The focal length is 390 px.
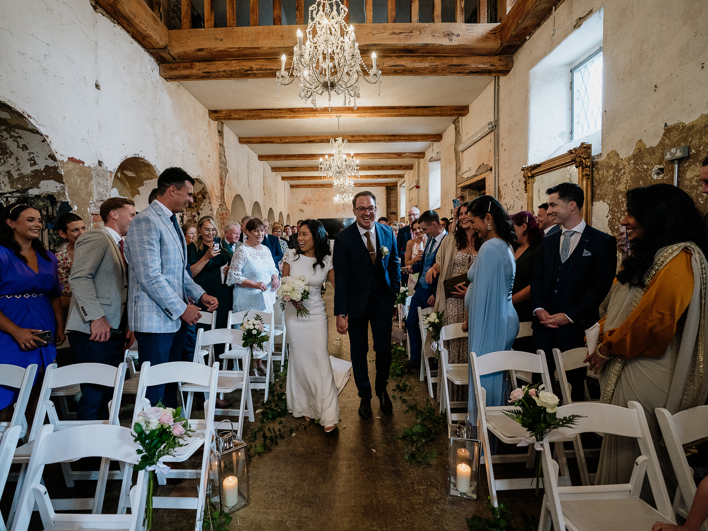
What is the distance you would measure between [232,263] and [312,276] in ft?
5.17

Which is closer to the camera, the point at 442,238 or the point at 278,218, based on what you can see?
the point at 442,238

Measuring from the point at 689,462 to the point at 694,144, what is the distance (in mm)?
2216

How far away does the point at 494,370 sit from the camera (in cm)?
245

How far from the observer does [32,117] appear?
142 inches

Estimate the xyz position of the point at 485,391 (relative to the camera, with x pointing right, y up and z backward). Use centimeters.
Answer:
(73, -70, -215)

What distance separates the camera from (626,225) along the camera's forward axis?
2.21m

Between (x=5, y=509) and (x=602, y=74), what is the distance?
19.9 ft

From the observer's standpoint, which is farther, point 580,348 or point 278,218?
point 278,218

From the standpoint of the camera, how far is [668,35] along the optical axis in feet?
10.3

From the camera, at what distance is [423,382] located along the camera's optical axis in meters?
4.35

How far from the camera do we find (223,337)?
10.7 ft

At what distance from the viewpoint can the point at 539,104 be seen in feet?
18.2

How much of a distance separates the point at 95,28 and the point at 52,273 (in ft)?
10.9

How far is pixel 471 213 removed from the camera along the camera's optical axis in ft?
9.44

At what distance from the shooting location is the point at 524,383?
126 inches

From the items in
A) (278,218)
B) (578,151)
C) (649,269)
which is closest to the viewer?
(649,269)

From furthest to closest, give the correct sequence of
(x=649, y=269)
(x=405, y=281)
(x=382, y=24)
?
(x=405, y=281)
(x=382, y=24)
(x=649, y=269)

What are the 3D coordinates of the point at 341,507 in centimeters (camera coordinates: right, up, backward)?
(-7, -144, -230)

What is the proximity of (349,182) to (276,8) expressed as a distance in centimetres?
546

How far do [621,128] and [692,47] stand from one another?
90cm

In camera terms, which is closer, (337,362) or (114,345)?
(114,345)

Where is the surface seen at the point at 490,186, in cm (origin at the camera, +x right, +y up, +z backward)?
(256, 149, -729)
